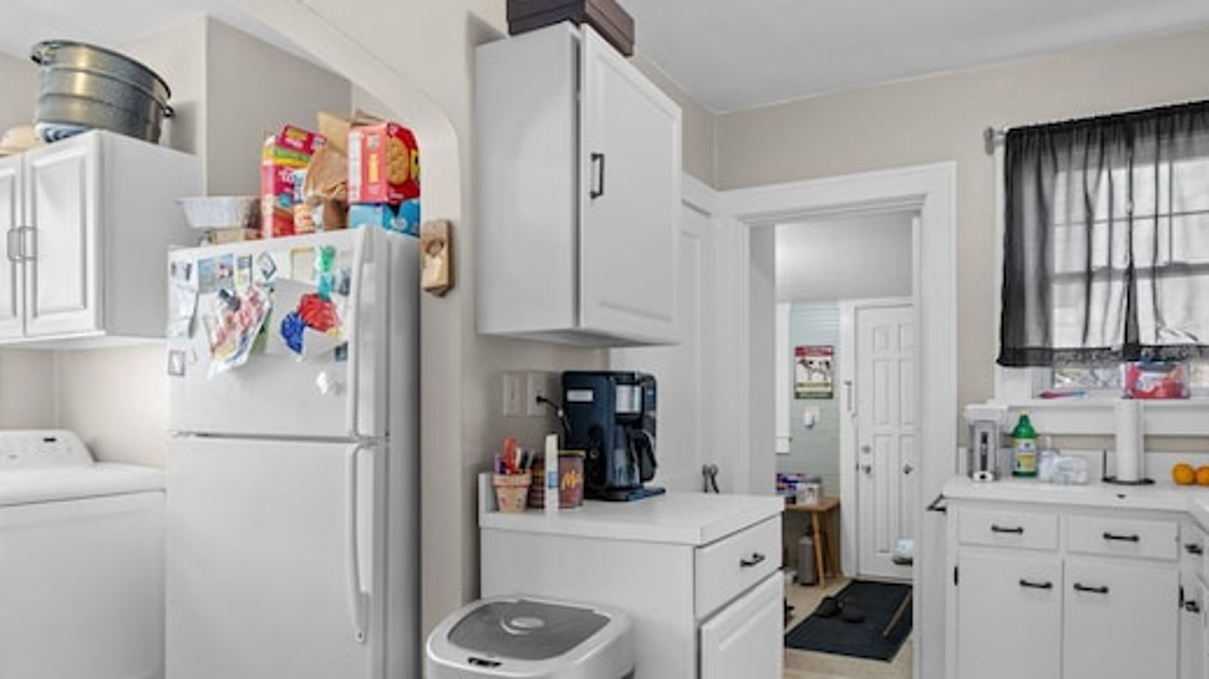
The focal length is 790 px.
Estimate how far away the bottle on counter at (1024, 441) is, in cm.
311.7
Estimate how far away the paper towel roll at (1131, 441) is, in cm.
291.4
